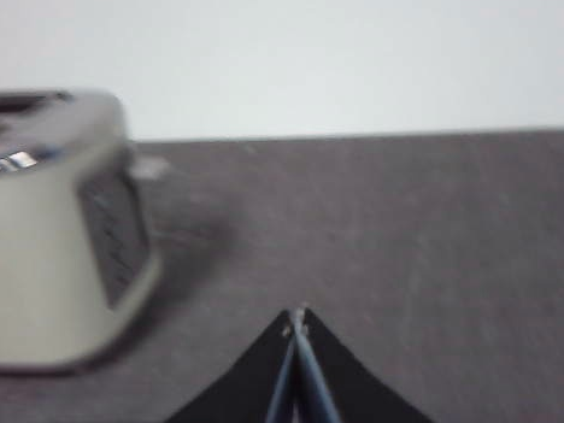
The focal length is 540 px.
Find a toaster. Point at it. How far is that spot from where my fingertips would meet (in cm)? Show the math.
Where the fingertips would meet: pixel (300, 349), depth ≈ 12.3 cm
Toaster: pixel (17, 234), depth ≈ 33.6 cm
Forward = object depth - fingertip depth = 33.6 - 12.3 = 21.3 cm
Right of the fingertips ≈ -17.3 cm
Down from the fingertips ≈ -2.0 cm
Total distance = √(forward² + right² + down²) = √(21.3² + (-17.3)² + (-2.0)²) = 27.5 cm
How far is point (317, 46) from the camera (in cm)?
74.6
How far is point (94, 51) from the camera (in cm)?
78.2
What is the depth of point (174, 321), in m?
0.456
